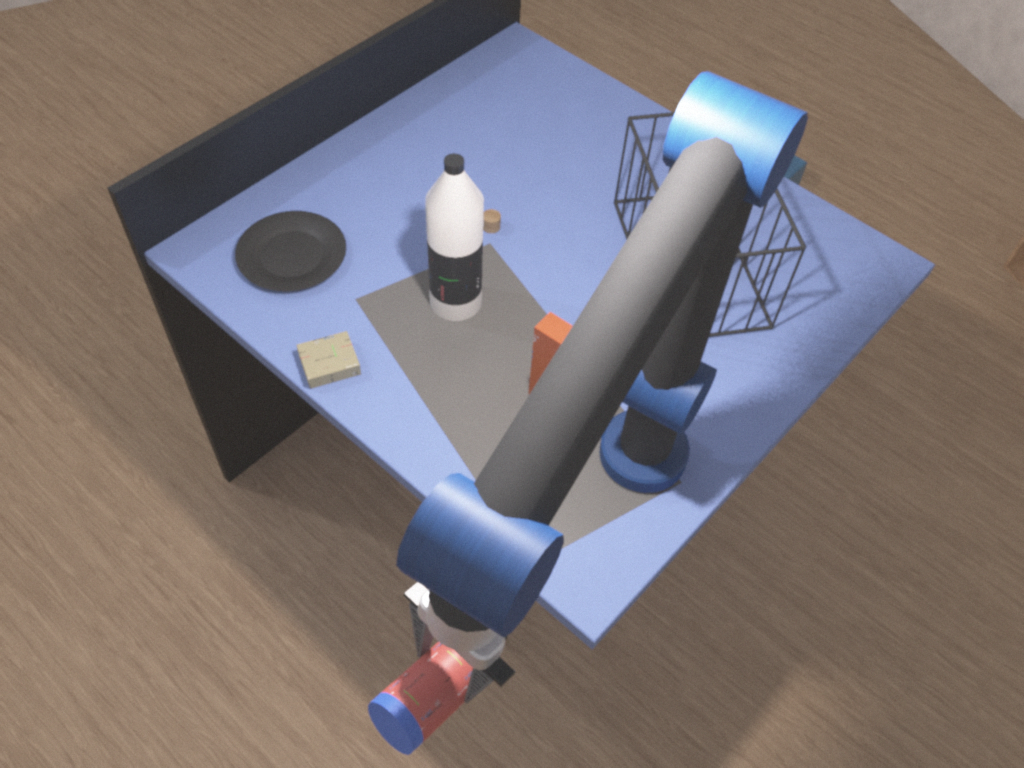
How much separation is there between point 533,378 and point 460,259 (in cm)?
21.6

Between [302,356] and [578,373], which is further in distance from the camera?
[302,356]

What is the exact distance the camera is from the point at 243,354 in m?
2.068

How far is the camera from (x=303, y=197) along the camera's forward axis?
1.778 metres

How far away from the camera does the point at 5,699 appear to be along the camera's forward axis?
2.006 meters

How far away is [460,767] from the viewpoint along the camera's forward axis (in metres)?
1.962

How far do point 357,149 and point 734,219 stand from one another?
1023 mm

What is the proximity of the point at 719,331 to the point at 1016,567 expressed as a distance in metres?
1.183

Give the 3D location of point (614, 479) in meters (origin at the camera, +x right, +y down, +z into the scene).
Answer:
(0.153, 0.142, 1.447)

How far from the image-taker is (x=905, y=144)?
3136 millimetres

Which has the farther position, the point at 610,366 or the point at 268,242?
the point at 268,242

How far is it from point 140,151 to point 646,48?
1.720 meters

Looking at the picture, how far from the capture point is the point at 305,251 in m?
1.695

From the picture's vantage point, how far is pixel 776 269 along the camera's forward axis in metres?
1.584

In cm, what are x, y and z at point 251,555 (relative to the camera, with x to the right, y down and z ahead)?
(-59.5, 39.2, 221.4)

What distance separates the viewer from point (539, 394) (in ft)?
2.863

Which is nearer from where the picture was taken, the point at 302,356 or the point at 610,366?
the point at 610,366
